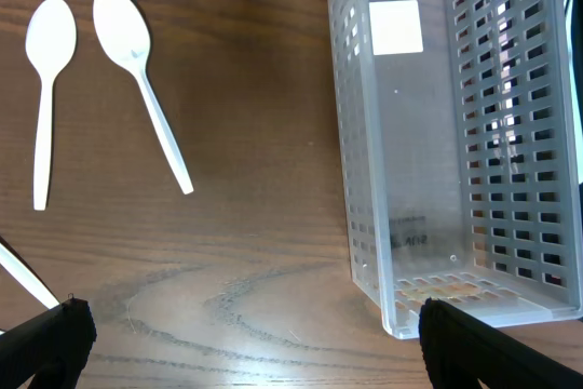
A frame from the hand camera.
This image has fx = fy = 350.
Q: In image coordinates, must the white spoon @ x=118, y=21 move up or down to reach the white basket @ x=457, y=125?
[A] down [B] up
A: A
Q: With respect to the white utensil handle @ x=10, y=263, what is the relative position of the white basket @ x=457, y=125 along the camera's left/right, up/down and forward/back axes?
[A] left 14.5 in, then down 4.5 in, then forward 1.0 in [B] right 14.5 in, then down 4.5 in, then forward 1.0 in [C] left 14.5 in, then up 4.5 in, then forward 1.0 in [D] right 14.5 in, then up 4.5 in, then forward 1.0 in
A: D
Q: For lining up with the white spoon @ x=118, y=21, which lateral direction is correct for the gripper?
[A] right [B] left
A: B
